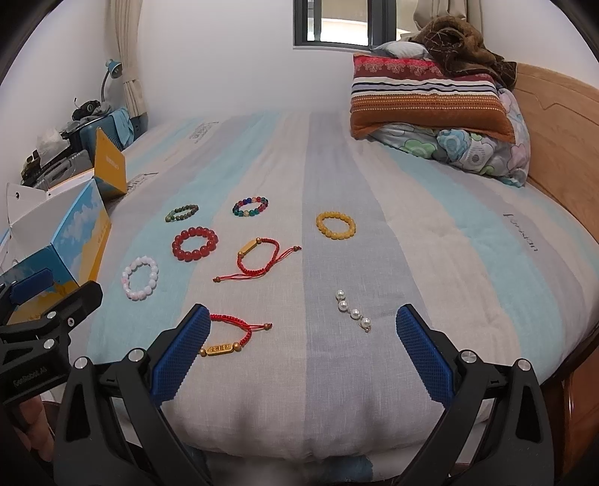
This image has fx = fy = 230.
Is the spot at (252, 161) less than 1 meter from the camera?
Yes.
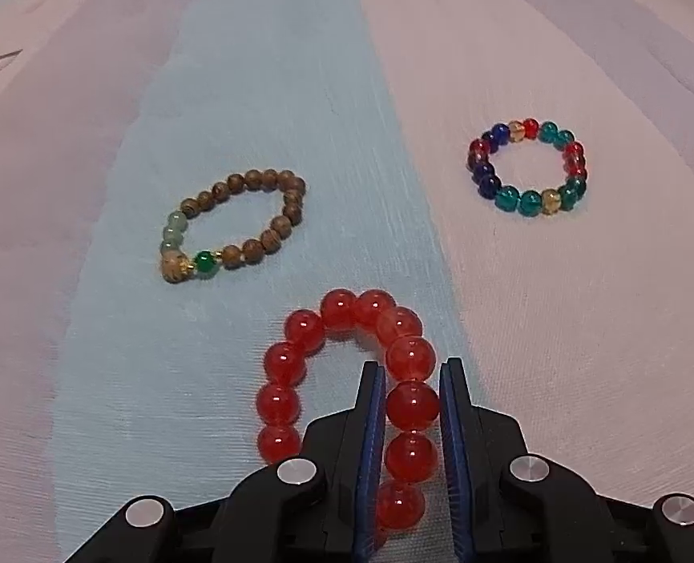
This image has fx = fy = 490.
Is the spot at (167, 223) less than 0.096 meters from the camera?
No.
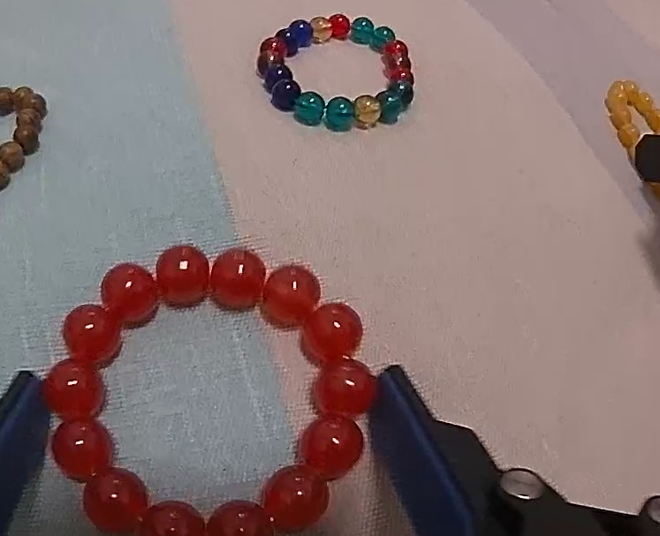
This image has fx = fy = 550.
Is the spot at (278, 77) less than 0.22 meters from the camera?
Yes.
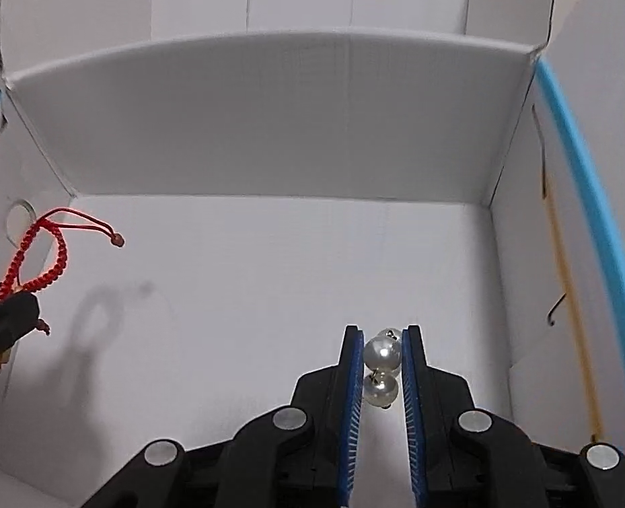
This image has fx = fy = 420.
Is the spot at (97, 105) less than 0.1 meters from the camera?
No.
